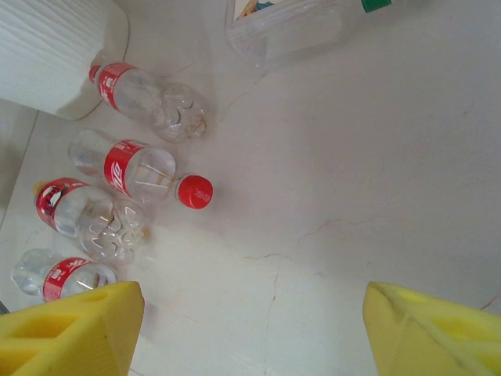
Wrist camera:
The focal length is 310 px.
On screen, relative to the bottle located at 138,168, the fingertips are lower.
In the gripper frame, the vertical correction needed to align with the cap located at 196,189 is 5.1 cm down.
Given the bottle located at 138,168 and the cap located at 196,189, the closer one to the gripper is the cap.
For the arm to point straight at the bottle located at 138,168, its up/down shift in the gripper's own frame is 4.8 cm down.
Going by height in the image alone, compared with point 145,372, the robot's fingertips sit higher.
